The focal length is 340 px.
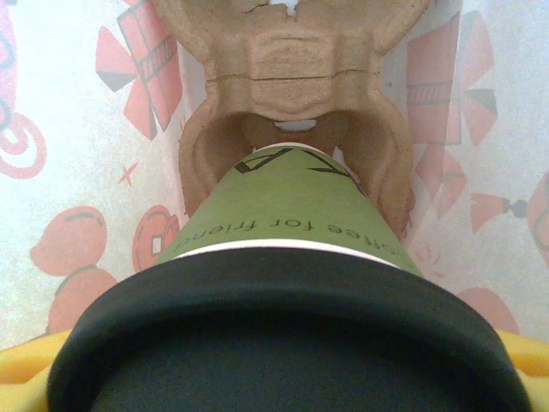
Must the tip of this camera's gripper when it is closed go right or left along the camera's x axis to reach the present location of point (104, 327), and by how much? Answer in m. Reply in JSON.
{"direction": "left", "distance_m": 0.027}

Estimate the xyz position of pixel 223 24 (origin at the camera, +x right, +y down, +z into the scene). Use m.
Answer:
(-0.020, -0.076, 0.140)

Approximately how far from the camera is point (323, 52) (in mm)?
130

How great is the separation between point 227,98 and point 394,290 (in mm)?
113

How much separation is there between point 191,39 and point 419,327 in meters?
0.13

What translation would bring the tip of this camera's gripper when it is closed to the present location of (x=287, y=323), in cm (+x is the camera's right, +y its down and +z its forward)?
(0.1, -1.8, -4.3)

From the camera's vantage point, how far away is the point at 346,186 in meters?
0.10

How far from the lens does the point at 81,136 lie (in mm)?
108

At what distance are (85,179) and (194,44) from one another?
0.07 meters

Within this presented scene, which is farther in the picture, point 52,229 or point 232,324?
point 52,229

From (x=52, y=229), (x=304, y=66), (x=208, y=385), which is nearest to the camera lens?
(x=208, y=385)

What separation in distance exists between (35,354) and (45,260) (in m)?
0.03

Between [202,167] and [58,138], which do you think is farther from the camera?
[202,167]

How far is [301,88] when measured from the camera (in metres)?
0.14

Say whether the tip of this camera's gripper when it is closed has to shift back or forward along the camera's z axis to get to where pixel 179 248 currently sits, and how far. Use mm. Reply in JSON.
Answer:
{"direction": "back", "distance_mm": 23}

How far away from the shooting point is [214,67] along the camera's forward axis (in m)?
0.14

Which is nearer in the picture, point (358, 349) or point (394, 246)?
point (358, 349)

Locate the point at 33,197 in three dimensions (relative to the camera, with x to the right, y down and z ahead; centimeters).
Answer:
(-6.5, -0.3, 9.2)

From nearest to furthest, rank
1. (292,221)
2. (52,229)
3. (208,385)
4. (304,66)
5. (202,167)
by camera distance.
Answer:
(208,385) → (292,221) → (52,229) → (304,66) → (202,167)

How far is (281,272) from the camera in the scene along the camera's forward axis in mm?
51

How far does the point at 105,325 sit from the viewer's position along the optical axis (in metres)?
0.05

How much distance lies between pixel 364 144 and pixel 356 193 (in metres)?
0.06

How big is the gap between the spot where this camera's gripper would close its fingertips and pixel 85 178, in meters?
0.08

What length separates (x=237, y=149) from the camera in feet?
0.53

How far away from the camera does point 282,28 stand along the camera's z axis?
0.429ft

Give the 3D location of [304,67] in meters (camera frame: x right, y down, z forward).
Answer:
(0.013, -0.055, 0.132)
